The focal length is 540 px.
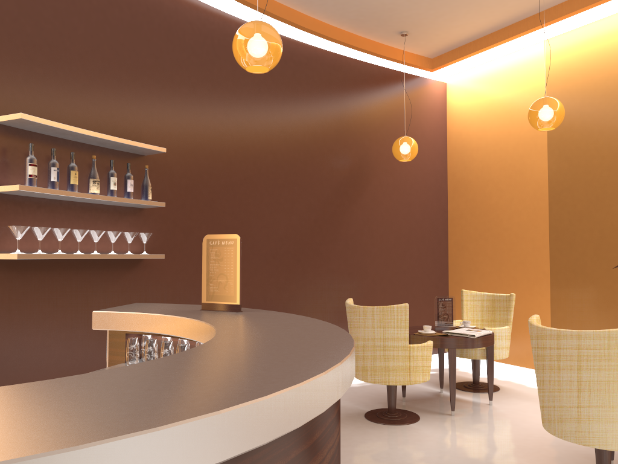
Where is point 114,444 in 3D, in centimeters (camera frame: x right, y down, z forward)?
(-31, 34, 87)

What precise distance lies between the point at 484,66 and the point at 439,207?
1.89m

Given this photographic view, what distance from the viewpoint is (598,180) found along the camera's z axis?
558 cm

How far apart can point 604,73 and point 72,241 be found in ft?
17.6

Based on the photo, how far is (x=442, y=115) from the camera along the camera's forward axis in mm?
7358

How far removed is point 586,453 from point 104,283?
376cm

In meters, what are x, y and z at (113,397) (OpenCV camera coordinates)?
(-0.41, 0.35, 1.11)

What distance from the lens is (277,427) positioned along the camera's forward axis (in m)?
1.16

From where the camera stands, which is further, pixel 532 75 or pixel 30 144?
pixel 532 75

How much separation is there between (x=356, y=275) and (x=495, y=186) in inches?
82.3

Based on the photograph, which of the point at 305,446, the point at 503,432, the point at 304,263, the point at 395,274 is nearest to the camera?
the point at 305,446

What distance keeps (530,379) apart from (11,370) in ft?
17.1

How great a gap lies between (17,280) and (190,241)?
5.27 ft

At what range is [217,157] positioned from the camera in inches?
203

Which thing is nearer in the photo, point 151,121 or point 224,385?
point 224,385

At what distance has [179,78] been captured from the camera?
4836 millimetres

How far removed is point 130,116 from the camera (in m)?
4.39

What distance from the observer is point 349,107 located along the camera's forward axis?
21.1 feet

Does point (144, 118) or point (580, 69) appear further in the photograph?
point (580, 69)

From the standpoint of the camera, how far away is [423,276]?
7.05 m

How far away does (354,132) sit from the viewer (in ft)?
21.2

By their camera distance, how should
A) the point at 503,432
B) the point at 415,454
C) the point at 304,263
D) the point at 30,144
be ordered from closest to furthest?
the point at 30,144 → the point at 415,454 → the point at 503,432 → the point at 304,263

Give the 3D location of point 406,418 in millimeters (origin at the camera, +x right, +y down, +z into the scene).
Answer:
(836, 1596, 4589)
